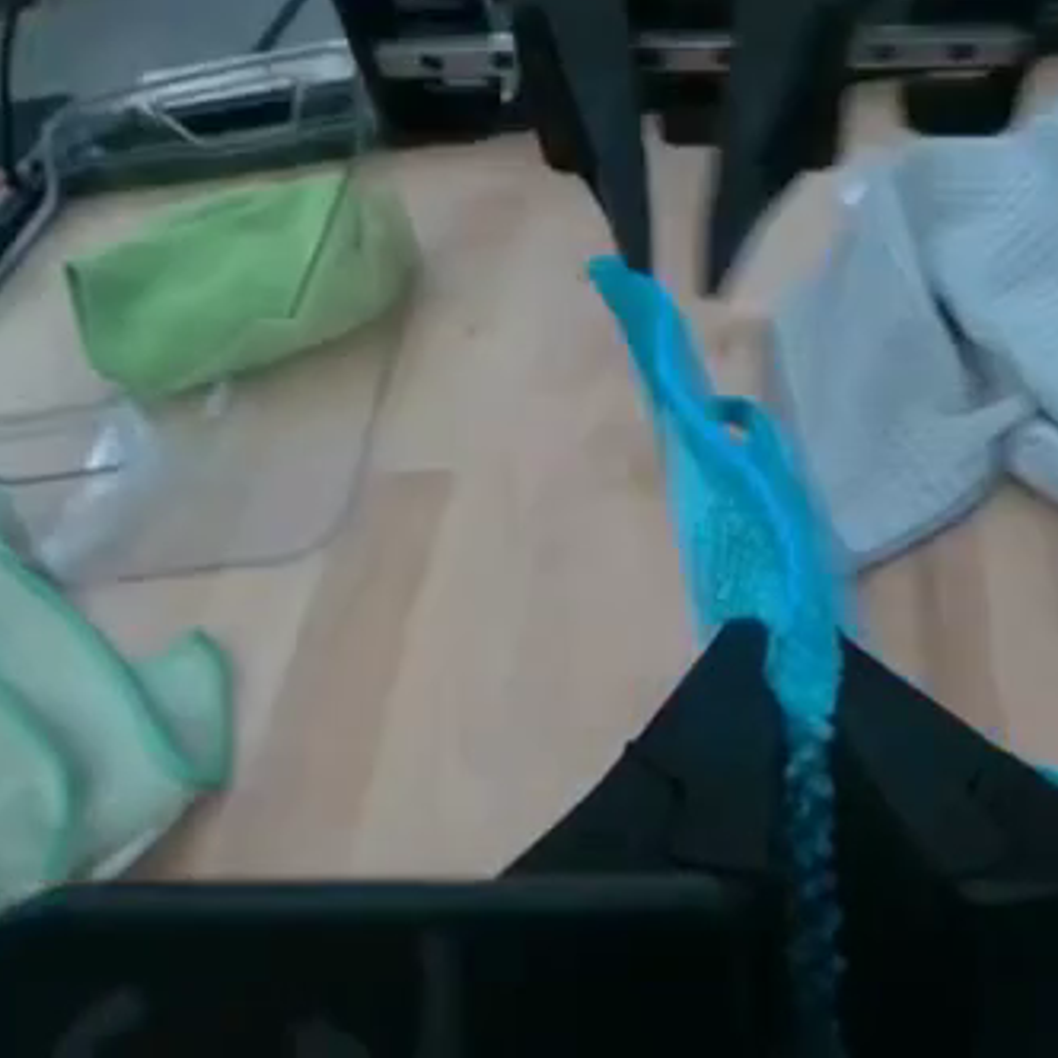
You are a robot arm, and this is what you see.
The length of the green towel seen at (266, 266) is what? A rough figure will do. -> 17 cm
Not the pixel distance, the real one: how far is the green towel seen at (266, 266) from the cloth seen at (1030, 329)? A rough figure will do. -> 35 cm
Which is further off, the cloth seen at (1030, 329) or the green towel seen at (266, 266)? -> the green towel
